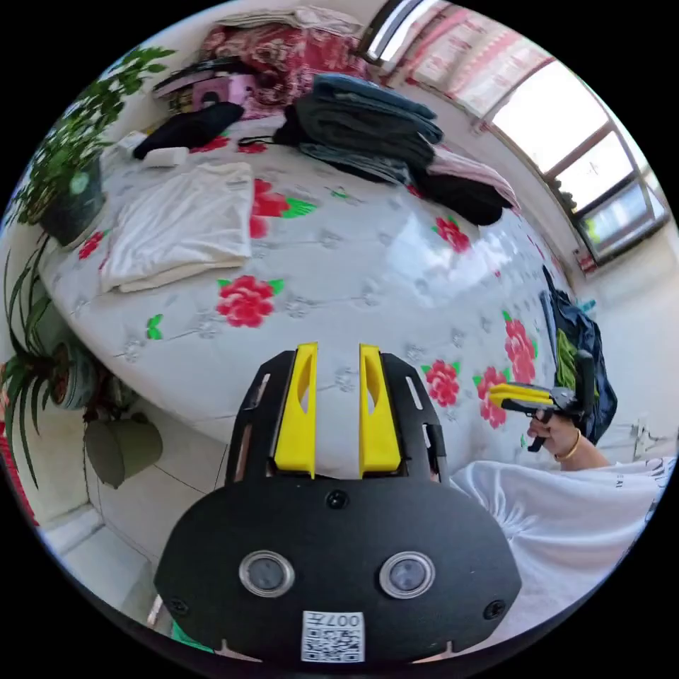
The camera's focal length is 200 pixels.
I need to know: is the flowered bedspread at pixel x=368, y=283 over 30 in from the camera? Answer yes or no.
No.
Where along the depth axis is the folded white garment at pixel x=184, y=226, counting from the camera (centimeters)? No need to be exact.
22 cm.
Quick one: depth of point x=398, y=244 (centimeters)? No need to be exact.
37 cm.
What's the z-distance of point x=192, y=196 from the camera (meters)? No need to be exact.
0.23 m.
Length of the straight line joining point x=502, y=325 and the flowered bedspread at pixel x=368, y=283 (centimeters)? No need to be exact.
40 cm.
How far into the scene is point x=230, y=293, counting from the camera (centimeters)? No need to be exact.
25 cm.
